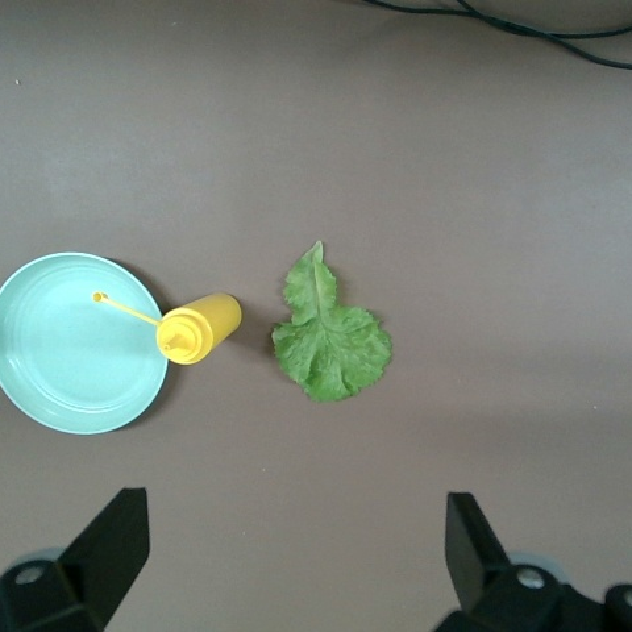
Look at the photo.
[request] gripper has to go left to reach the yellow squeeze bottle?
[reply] yes
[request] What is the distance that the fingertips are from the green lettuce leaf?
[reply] ~391 mm
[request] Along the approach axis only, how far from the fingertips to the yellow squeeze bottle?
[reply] ~258 mm
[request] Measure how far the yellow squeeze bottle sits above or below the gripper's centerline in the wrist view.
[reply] up by 22 mm
